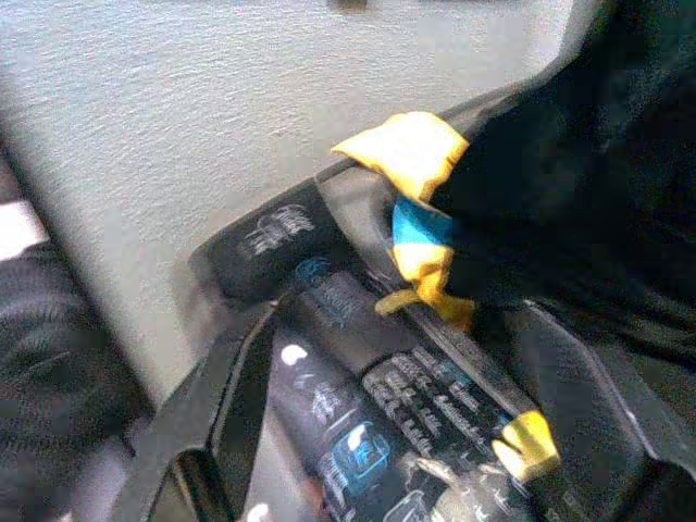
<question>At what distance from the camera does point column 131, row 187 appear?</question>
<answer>Approx. 0.363 metres</answer>
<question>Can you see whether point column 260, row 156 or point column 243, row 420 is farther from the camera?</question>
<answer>Point column 260, row 156</answer>
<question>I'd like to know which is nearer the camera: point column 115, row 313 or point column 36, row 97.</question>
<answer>Point column 36, row 97</answer>
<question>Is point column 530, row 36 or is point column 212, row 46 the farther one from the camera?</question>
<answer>Point column 530, row 36</answer>
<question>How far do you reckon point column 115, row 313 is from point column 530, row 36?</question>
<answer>Approx. 0.549 metres</answer>
